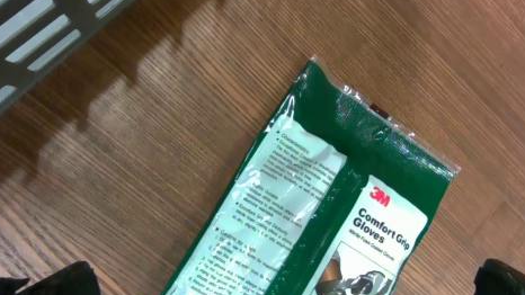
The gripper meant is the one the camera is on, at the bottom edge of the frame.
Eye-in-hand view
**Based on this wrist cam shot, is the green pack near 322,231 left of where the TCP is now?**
Nope.

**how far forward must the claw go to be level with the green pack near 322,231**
~11.2 centimetres.

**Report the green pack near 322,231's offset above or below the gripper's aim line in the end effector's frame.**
7.1 centimetres down.

